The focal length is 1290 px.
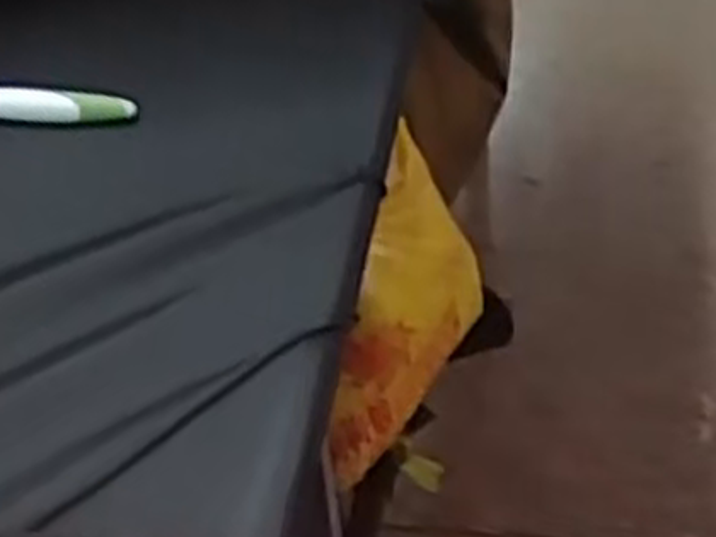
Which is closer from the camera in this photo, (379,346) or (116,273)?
(116,273)

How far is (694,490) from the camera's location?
133.4 cm

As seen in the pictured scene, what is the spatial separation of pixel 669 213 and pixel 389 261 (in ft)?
2.897

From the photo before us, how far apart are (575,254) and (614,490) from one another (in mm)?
338

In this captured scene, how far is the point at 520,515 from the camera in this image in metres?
1.304

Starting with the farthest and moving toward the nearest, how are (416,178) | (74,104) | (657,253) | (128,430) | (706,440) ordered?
(657,253) → (706,440) → (416,178) → (74,104) → (128,430)

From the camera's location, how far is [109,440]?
1.398ft

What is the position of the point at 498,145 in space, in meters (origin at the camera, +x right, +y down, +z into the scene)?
(0.173, -0.151, 1.600)

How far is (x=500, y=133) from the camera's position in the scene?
5.247ft

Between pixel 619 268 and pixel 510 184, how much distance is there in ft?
0.586

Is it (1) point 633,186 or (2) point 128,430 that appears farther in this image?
(1) point 633,186

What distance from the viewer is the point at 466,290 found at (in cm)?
88.9

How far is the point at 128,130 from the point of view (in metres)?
0.557

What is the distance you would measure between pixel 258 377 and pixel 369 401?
405 millimetres

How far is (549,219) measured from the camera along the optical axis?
156.0cm

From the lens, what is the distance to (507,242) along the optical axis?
1.581 m

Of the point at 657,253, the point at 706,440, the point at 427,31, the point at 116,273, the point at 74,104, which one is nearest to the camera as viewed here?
the point at 116,273

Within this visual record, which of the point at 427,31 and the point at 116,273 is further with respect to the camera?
the point at 427,31

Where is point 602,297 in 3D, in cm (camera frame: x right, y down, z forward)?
(29.6, 3.5, 157.5)

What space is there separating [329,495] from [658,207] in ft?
2.783

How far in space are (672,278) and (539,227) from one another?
0.167 m

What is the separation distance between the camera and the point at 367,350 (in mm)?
789

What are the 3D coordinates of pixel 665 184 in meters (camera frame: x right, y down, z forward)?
(0.378, -0.103, 1.606)
